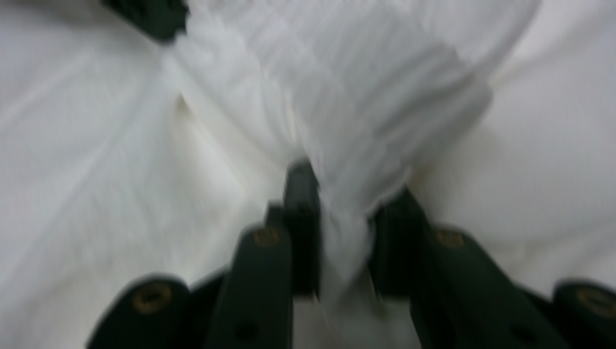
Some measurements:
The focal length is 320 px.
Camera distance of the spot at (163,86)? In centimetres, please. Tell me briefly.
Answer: Looks like 15.8 centimetres.
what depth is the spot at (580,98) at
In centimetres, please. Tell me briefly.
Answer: About 11.9 centimetres.
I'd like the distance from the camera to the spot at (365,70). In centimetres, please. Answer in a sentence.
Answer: Its depth is about 8.9 centimetres.
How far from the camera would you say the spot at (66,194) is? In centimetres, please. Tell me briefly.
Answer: About 13.4 centimetres from the camera.
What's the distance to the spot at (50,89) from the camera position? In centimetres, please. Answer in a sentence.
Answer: The spot at (50,89) sits about 16.2 centimetres away.
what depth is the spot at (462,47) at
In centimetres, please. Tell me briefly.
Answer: Approximately 8.1 centimetres.
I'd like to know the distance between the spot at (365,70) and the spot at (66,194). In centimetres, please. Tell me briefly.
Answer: approx 13.3 centimetres
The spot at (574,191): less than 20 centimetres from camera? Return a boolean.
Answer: True
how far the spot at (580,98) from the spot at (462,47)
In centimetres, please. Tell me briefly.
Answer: About 7.4 centimetres, straight-line.
